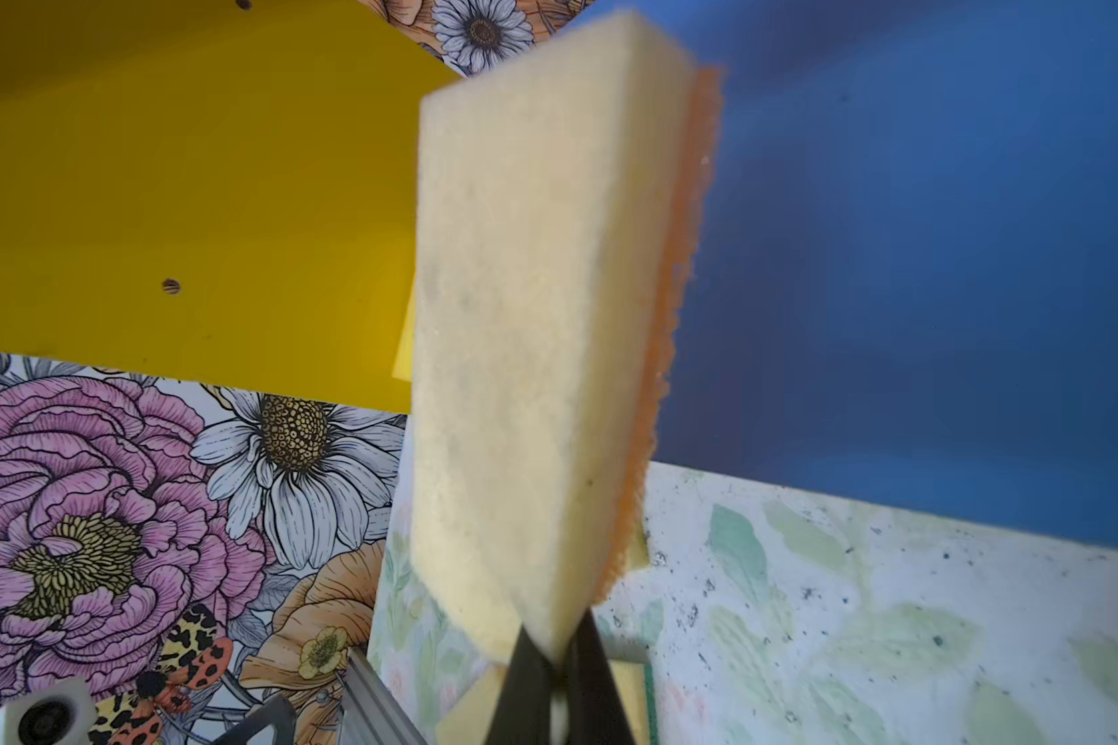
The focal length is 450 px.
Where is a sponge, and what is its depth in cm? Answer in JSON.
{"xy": [564, 149], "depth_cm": 6.1}
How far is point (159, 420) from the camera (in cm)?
49.8
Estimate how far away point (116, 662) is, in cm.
47.3
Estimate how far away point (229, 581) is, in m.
0.538
